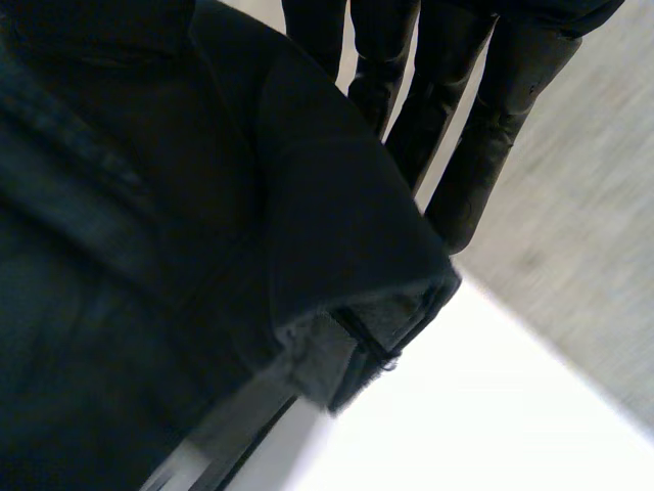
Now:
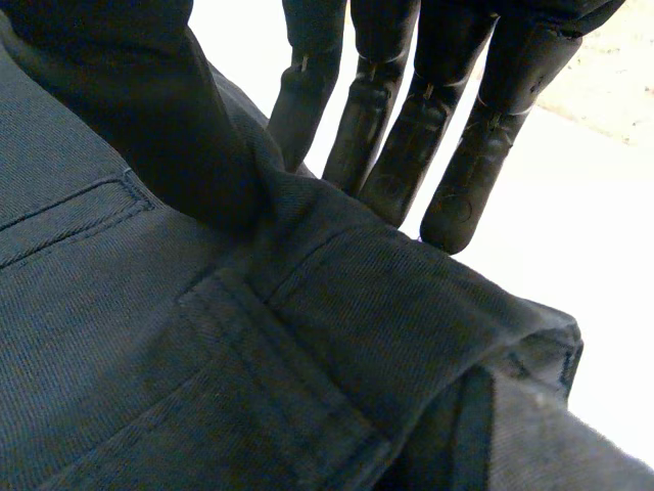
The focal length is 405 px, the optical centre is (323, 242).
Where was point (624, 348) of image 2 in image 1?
out of view
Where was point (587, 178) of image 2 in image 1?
[458, 331]
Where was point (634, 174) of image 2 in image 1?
[496, 333]
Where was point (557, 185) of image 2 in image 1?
[431, 333]
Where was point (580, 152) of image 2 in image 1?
[457, 302]
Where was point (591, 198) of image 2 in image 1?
[457, 353]
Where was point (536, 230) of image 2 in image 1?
[405, 377]
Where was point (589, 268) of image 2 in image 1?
[444, 426]
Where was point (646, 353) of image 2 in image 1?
out of view
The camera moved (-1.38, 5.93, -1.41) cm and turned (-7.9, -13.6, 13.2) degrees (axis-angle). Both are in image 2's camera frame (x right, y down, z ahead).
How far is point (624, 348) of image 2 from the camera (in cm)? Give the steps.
Match in image 1: out of view, so can't triangulate
Depth ~ 34.3 cm
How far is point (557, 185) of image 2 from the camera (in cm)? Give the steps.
Match in image 1: (431, 333)
Lens distortion: small
Without the rotation = (431, 333) rotated by (7.9, 13.6, -13.2) degrees = (553, 242)
Shift in y = 242 - 185 = 57 px
Pixels from centre = 242 - 242 = 0 px
Depth = (focal length * move down - pixels from centre * move ahead) / shift = (405 * 5.93 - 0 * (-1.41)) / 57 = (2401.65 - 0) / 57 = 2401.65 / 57 = 42.1 cm
